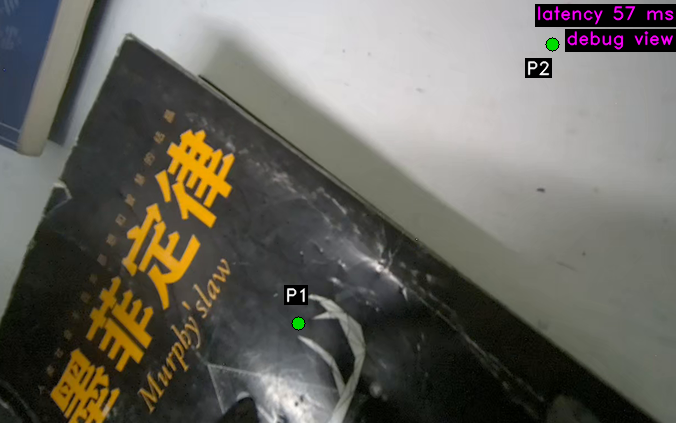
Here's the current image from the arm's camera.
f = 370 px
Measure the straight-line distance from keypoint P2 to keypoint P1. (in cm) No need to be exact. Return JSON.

{"estimate_cm": 12}

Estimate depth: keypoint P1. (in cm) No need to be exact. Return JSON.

{"estimate_cm": 12}

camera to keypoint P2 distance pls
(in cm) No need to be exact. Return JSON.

{"estimate_cm": 11}

